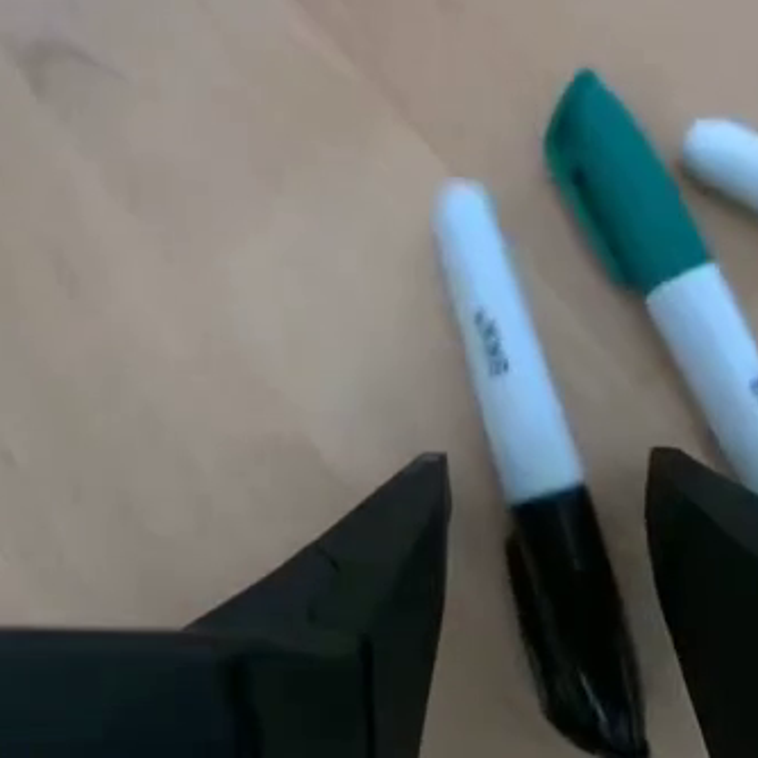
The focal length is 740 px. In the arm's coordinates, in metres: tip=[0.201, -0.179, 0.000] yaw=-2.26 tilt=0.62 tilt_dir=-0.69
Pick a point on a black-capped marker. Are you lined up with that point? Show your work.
Black-capped marker: pixel (520, 452)
Spot straight below the gripper: (539, 477)
Gap right in the picture ≈ -0.002 m
Gap up in the picture ≈ 0.004 m
Picture right, in the arm's axes = (cos(yaw), sin(yaw)) = (cos(-2.26), sin(-2.26)) = (-0.636, -0.772)
Picture up, in the arm's axes = (-sin(yaw), cos(yaw)) = (0.772, -0.636)
Move = gap right × picture right + gap up × picture up = -0.002 × (-0.636, -0.772) + 0.004 × (0.772, -0.636) = (0.004, -0.001) m
Target = tip + move = (0.201, -0.179) + (0.004, -0.001) = (0.205, -0.180) m
Distance to move = √(0.004² + (-0.001)²) = 0.004 m
Lined up (within 0.02 m)? 0.004 < 0.02, so yes
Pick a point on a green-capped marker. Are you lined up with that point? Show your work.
Green-capped marker: pixel (681, 282)
Spot straight below the gripper: (539, 477)
Gap right in the picture ≈ 0.023 m
Gap up in the picture ≈ 0.030 m
Picture right, in the arm's axes = (cos(yaw), sin(yaw)) = (cos(-2.26), sin(-2.26)) = (-0.636, -0.772)
Picture up, in the arm's axes = (-sin(yaw), cos(yaw)) = (0.772, -0.636)
Move = gap right × picture right + gap up × picture up = 0.023 × (-0.636, -0.772) + 0.030 × (0.772, -0.636) = (0.009, -0.037) m
Target = tip + move = (0.201, -0.179) + (0.009, -0.037) = (0.210, -0.216) m
Distance to move = √(0.009² + (-0.037)²) = 0.038 m
Lined up (within 0.02 m)? 0.038 ≥ 0.02, so no
